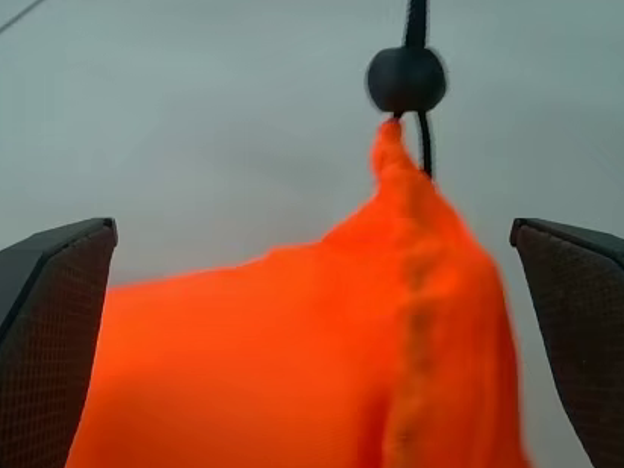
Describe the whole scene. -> A bright orange piece of fabric with a seam rises to a point near a black cord threaded through a round black bead. The background is a plain, pale grey surface with a thin dark line in the upper left corner. Two dark, textured gripper fingers come in from the left and right edges.
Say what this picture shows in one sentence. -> A bright orange fabric item with a black cord and round bead at its tip is seen between two dark gripper fingers against a plain grey surface.
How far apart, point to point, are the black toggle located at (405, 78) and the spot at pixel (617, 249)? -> Estimated: 2 inches.
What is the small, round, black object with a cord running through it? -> A cord stopper bead
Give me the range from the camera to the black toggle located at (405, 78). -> I'd estimate 5 inches.
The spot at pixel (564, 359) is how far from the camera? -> About 4 inches from the camera.
